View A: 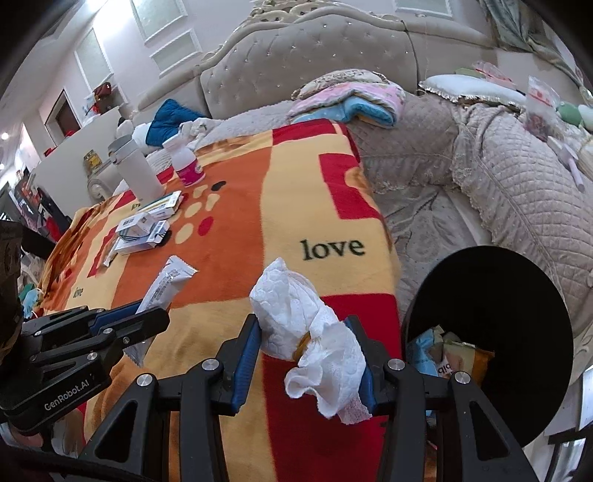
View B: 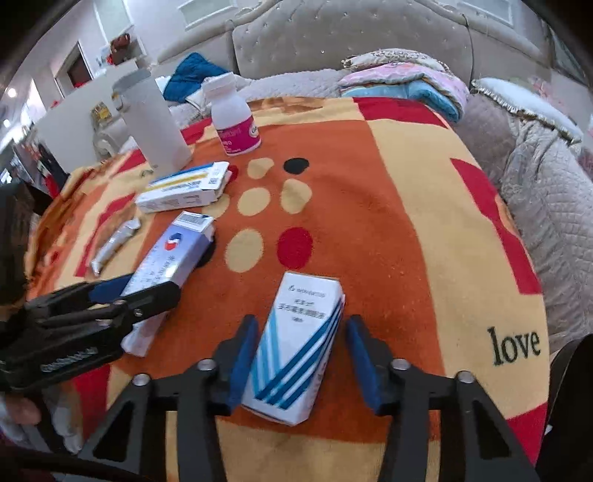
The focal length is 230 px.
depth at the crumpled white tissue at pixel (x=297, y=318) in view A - 10.7 centimetres
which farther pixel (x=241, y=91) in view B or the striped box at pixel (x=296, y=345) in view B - pixel (x=241, y=91) in view B
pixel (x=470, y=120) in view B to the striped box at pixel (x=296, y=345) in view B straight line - 96.6 centimetres
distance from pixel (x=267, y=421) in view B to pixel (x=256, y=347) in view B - 4.4 centimetres
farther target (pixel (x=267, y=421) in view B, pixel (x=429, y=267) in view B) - pixel (x=429, y=267) in view B
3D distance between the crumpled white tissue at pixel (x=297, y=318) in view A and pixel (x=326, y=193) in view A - 18.4 centimetres
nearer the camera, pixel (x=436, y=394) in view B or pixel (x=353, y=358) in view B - pixel (x=436, y=394) in view B
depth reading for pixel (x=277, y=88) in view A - 114.9 centimetres
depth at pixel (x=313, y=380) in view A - 7.5 centimetres
